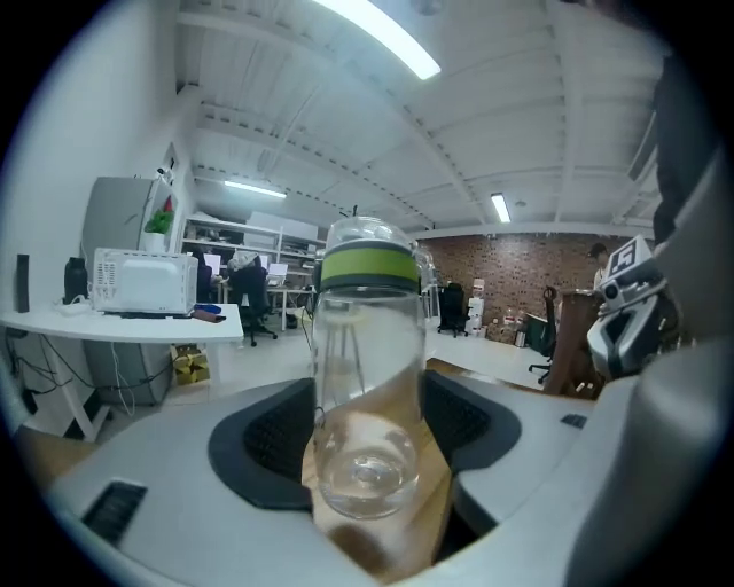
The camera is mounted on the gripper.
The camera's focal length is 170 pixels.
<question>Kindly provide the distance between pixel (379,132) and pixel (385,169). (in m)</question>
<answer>0.83m</answer>
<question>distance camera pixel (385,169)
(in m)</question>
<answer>2.61m</answer>
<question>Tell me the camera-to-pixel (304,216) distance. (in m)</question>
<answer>4.44m</answer>
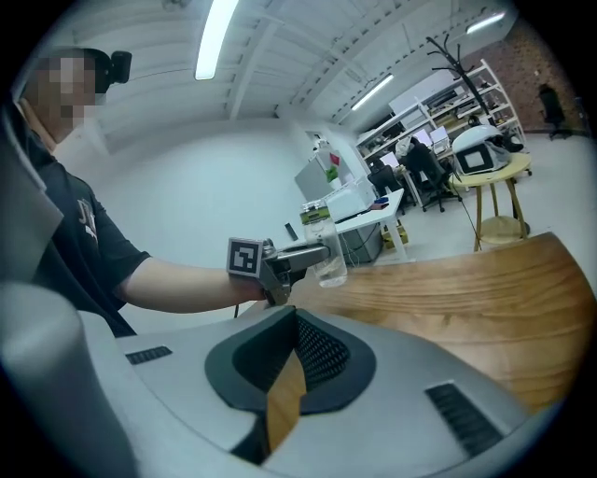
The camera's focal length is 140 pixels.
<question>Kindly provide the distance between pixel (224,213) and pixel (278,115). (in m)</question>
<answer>2.15m</answer>
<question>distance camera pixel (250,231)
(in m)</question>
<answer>1.49m</answer>
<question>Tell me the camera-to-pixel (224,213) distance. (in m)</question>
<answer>1.38m</answer>
